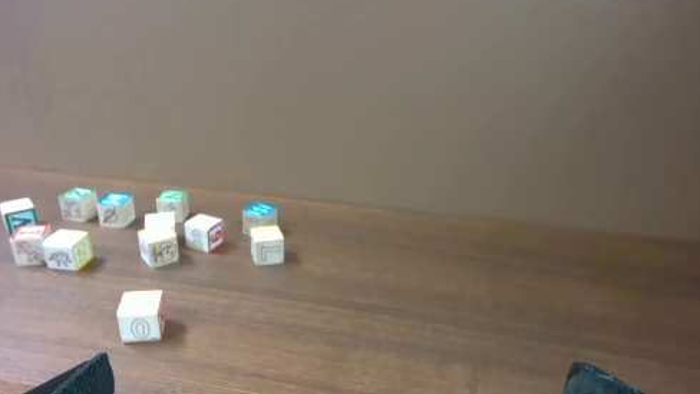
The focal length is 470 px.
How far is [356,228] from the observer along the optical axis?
1.878 ft

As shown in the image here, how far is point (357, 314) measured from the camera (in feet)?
1.366

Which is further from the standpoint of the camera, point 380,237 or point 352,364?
point 380,237

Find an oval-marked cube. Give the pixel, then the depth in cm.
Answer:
(141,314), 35.2 cm

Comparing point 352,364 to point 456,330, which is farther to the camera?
point 456,330

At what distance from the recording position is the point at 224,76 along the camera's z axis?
59.9 centimetres

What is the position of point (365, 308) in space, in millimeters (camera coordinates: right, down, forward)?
(13, 103, 424)

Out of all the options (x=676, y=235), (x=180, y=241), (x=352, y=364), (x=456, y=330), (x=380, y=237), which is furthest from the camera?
(x=676, y=235)

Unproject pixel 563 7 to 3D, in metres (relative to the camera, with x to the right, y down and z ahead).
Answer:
(0.235, -0.209, 0.524)

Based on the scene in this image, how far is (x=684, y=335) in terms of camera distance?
41.9cm

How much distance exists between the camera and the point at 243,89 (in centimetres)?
60.3

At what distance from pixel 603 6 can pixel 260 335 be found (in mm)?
497

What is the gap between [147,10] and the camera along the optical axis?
0.579 metres

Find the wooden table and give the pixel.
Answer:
(459,331)

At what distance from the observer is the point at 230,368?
343mm

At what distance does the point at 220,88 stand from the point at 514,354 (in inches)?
18.34

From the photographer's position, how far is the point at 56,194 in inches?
23.99

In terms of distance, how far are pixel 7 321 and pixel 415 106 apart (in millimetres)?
474

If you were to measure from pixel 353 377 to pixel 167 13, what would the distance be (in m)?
0.489
